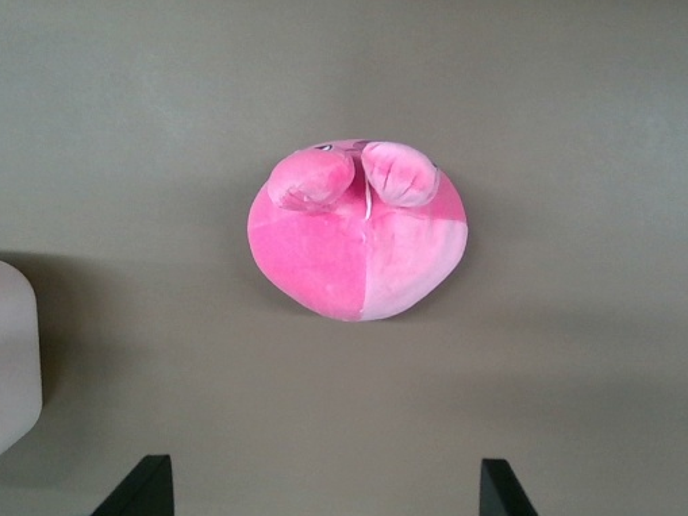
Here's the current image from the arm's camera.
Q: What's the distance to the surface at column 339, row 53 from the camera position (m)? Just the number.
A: 0.501
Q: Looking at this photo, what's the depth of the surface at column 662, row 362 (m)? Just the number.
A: 0.513
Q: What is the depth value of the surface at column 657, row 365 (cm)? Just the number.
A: 51.4
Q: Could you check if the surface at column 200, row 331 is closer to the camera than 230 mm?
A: No.
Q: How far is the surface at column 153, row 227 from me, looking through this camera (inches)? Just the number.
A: 21.2
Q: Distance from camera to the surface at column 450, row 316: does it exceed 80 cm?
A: No.
